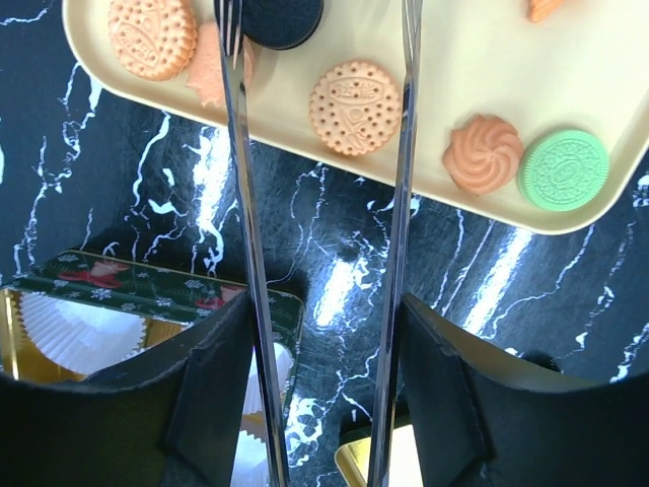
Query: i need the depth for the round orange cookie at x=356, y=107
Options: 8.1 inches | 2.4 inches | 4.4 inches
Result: 8.1 inches
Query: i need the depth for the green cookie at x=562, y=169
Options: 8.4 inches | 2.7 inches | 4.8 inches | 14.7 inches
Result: 8.4 inches
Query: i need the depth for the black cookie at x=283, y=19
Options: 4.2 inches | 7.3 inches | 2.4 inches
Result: 7.3 inches
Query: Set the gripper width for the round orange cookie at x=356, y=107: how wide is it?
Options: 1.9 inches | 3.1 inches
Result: 1.9 inches
